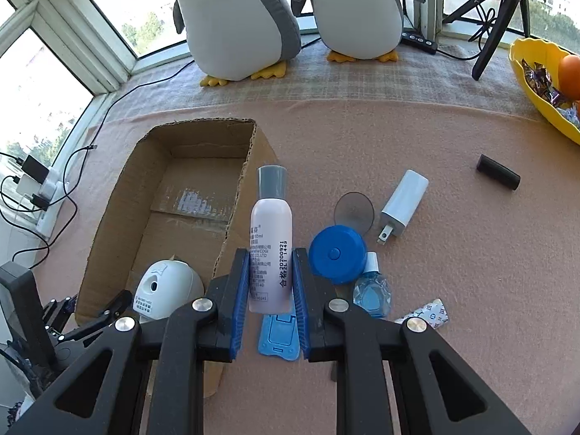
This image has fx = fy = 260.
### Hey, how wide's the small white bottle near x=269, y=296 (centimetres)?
1.8 centimetres

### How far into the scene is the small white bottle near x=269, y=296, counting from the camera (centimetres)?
10.0 centimetres

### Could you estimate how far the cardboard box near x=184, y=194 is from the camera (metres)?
0.293 metres

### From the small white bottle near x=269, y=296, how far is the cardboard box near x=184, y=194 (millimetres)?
221 millimetres

